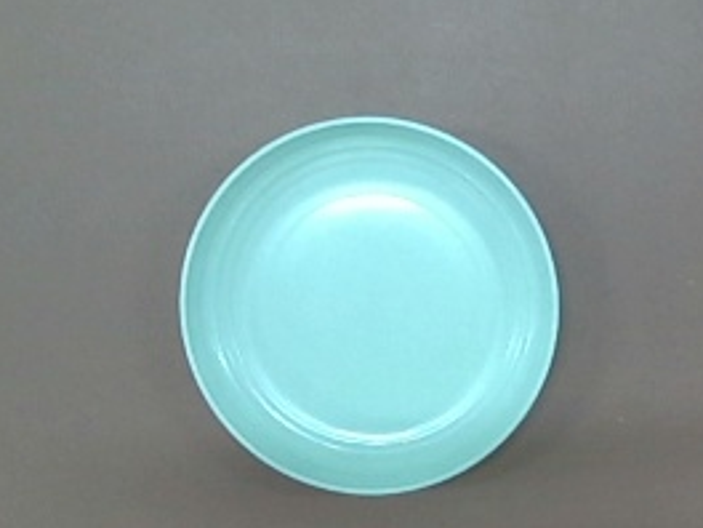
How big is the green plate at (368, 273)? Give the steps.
Physical size ≈ 19.6 cm
Edges: (370, 118), (370, 494)
Size in pixels = 494 - 118 = 376 px
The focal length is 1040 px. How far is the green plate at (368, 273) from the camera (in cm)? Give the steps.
Distance from the camera = focal length * physical size / size in pixels = 1040 * 19.6 / 376 = 54.2 cm
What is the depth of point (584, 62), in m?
0.540
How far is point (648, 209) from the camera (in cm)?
55.2
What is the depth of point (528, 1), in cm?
53.4
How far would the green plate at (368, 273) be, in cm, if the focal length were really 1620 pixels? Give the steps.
Distance from the camera = focal length * physical size / size in pixels = 1620 * 19.6 / 376 = 84.4 cm
